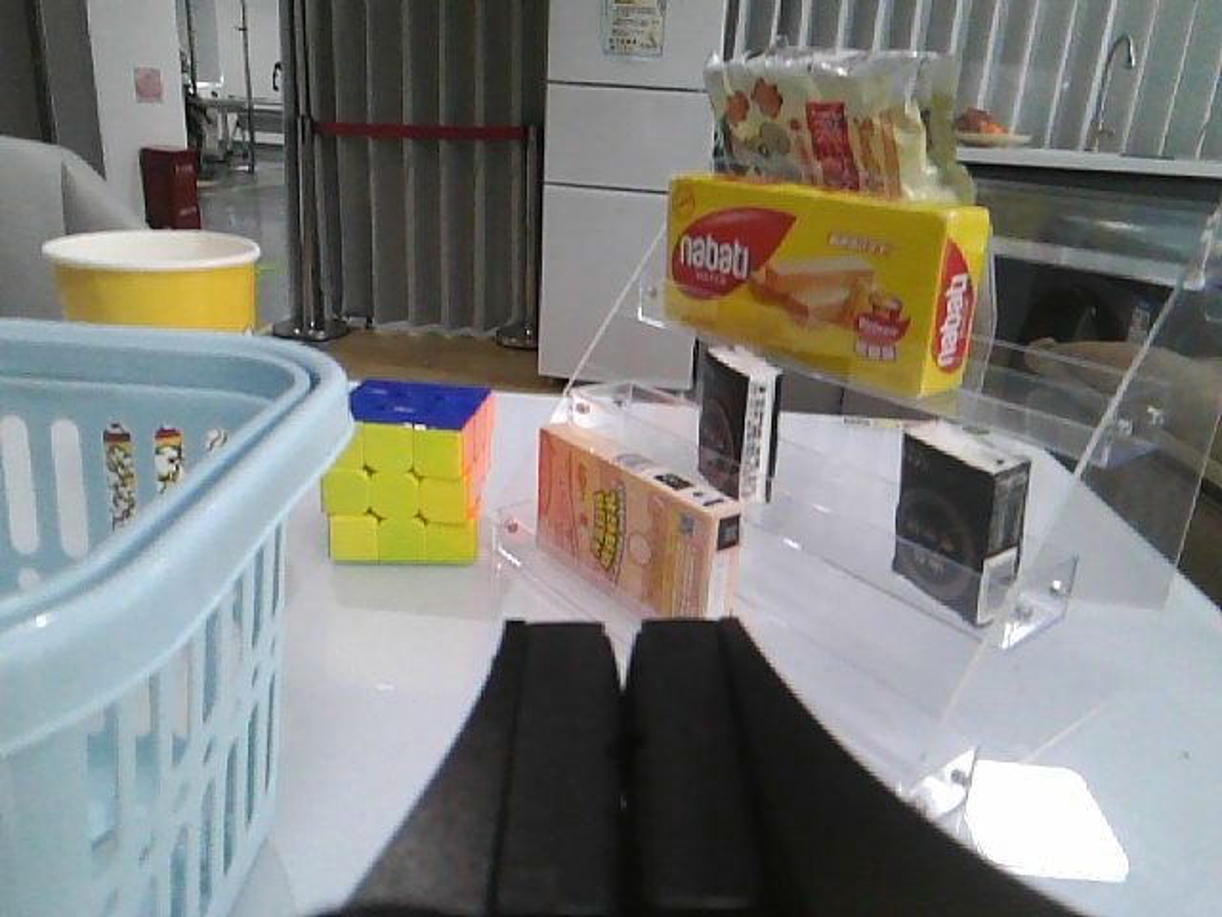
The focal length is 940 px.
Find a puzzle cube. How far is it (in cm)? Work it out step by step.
Location: (407, 472)
Endpoints: (401, 562), (413, 384)
Apparent span = √((413 - 401)² + (562 - 384)²) = 178 px
Real span ≈ 11.7 cm
Depth = focal length · real span / apparent span = 940 · 11.7 / 178 = 61.8 cm
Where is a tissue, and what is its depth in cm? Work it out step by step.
Location: (961, 520)
Endpoints: (951, 609), (968, 431)
Apparent span = √((968 - 951)² + (609 - 431)²) = 179 px
Real span ≈ 7.8 cm
Depth = focal length · real span / apparent span = 940 · 7.8 / 179 = 41.0 cm
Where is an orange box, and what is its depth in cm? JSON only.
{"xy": [631, 516], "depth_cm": 52.1}
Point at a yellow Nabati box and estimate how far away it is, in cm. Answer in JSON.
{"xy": [821, 277], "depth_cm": 50.4}
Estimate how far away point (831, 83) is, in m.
0.51
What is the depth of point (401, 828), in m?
0.08
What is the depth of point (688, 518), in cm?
48.3
